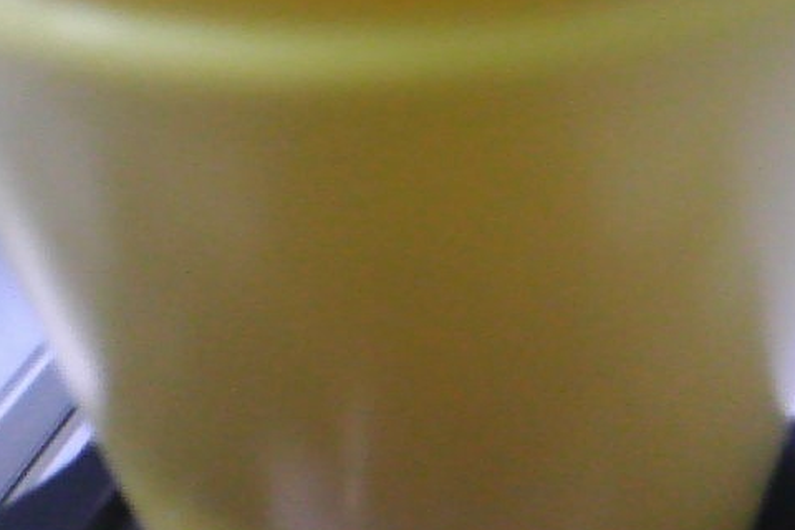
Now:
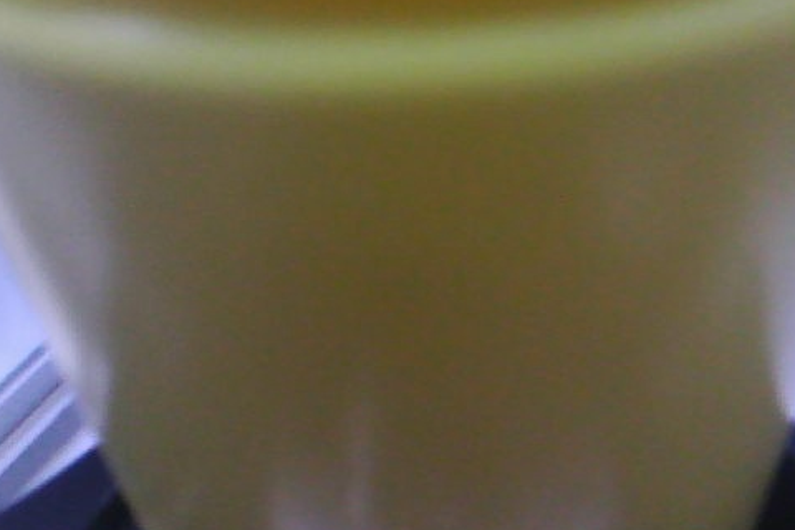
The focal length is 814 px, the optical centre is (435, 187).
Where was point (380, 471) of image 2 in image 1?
moved
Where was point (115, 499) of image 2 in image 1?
on the gripper
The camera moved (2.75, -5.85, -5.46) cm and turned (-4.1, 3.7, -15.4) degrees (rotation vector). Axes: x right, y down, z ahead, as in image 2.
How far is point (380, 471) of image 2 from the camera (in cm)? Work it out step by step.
Match in image 1: it moved, so can't triangulate
Estimated depth ~ 4.5 cm
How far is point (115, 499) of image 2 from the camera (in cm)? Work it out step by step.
Match in image 1: it moves with the camera, so can't triangulate
Estimated depth ~ 4.7 cm
